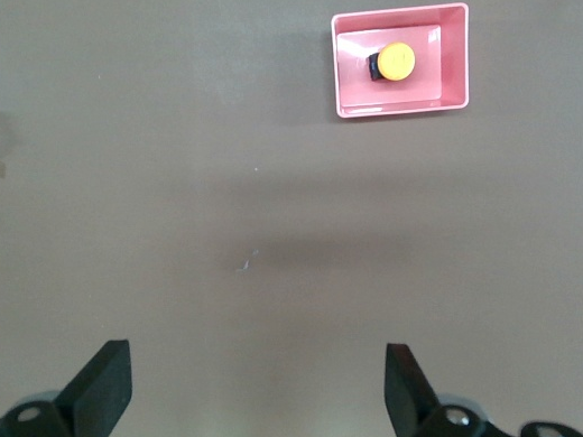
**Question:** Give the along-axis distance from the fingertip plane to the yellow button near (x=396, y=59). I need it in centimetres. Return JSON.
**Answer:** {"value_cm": 31.0}

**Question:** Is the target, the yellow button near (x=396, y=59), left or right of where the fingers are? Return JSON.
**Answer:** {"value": "right"}

